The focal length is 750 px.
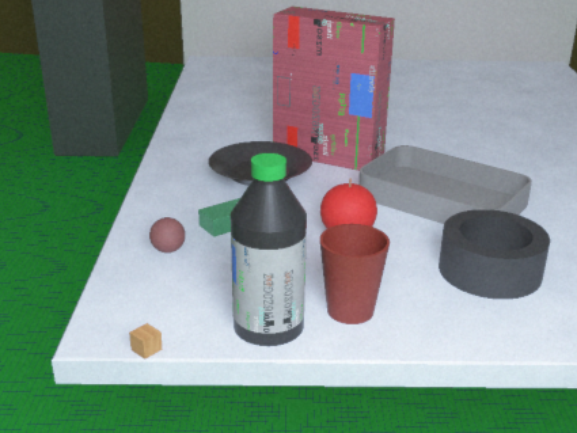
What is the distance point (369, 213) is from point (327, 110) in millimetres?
237

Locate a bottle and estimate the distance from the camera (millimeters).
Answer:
(268,257), 650 millimeters

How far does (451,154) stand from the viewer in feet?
3.66

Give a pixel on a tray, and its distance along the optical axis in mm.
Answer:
(441, 182), 1017 mm

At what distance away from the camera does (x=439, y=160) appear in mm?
1031

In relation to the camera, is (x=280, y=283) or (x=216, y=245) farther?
(x=216, y=245)

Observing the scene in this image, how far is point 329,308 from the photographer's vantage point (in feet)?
2.40

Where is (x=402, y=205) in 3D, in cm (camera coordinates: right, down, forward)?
(14.3, -1.4, 94.0)

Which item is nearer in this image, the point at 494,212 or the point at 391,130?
the point at 494,212

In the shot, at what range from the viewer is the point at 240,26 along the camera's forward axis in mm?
1546

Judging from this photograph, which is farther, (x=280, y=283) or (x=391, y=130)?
(x=391, y=130)

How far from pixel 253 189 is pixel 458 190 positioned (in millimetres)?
430

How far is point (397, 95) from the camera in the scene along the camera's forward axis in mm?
1359

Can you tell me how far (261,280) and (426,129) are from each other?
629mm

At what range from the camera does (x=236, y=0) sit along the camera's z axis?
4.996 feet

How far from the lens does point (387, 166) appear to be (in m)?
1.04

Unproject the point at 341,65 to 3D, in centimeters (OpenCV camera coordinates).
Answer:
(7.0, -20.0, 100.2)

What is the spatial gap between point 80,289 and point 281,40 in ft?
3.91

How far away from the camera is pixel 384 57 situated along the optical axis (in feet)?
3.28

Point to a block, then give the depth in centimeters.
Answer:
(145, 341), 66.8 centimeters
